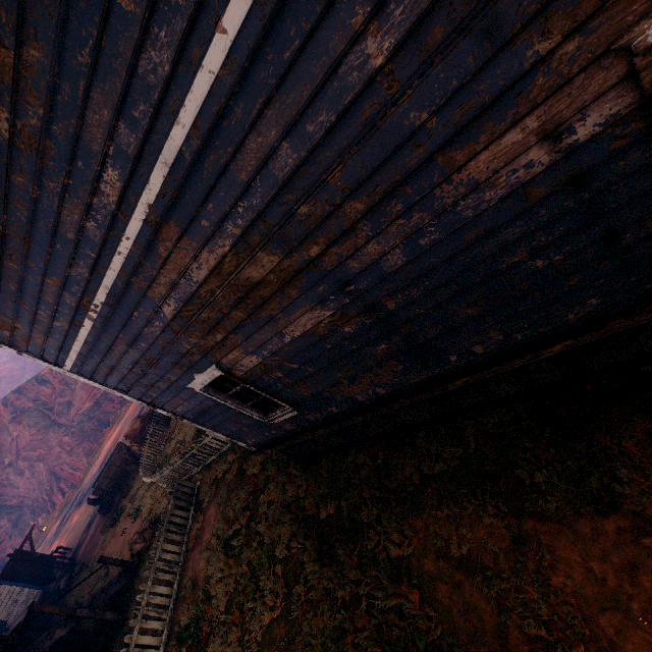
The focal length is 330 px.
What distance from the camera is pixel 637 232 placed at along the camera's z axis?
8.54ft

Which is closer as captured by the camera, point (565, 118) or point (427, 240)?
point (565, 118)

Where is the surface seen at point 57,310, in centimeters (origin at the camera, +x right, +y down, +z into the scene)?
(-362, -21, 439)

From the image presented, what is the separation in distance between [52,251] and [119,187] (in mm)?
1434

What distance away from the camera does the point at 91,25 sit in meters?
2.05

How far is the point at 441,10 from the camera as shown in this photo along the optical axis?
5.96 ft

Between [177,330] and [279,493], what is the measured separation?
5233mm

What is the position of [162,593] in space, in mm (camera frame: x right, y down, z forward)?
(-4334, 7088, 8641)

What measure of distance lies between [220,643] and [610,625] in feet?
22.8

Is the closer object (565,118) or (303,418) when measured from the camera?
(565,118)

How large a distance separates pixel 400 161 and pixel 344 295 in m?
1.46

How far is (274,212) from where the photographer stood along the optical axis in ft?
9.46

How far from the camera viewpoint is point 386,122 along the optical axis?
7.35 feet

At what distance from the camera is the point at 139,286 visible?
3822 mm

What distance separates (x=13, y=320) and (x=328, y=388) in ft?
15.3

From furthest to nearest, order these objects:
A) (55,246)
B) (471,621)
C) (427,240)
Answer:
(471,621) > (55,246) > (427,240)

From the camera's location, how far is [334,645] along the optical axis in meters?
4.77

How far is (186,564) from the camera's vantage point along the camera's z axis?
9289 millimetres

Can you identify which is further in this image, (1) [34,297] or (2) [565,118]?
(1) [34,297]

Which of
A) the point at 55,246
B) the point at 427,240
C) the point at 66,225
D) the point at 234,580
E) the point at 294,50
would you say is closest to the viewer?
the point at 294,50

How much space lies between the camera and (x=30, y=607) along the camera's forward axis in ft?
34.6

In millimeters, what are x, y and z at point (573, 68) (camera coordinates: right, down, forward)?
(1451, -1511, 1915)

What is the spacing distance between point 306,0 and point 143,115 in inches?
54.7
